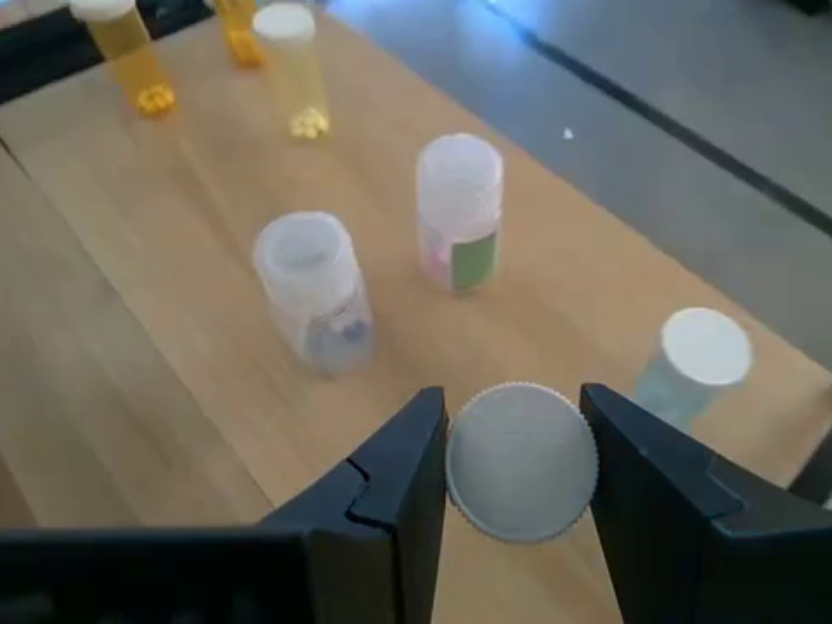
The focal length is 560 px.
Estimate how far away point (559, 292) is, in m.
0.24
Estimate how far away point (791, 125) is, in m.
1.84
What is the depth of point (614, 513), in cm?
8.4
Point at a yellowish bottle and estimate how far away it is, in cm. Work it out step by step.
Location: (125, 40)
Opposite edges: (107, 63), (148, 36)
Span in pixels = √((148 - 107)² + (63 - 36)²) = 49 px
Actual span ≈ 2.4 cm
Depth = focal length × actual span / span in pixels = 560 × 2.4 / 49 = 27.4 cm
